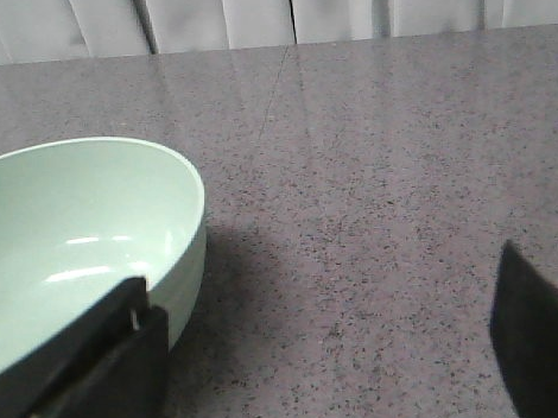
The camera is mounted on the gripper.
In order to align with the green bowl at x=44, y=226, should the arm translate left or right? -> Left
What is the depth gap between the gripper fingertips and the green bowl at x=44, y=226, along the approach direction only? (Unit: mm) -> ~257 mm
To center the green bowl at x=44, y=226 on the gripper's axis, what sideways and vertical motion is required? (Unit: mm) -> Left: 187 mm, down: 115 mm
